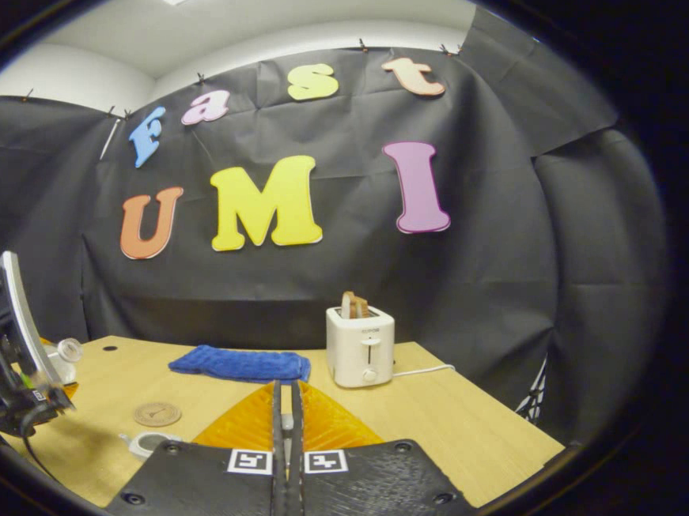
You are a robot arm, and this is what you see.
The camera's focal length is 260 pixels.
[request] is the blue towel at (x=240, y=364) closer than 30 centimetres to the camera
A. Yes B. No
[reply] B.
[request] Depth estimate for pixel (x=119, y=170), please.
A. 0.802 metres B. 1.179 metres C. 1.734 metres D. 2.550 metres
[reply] A.
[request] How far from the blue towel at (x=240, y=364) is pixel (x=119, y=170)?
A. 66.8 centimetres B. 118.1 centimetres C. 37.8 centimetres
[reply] B.
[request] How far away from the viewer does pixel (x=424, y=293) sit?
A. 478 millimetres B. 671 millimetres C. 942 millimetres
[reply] B.
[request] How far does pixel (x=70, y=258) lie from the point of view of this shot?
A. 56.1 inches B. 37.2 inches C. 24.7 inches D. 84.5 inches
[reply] C.
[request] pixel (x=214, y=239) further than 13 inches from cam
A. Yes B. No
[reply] A.
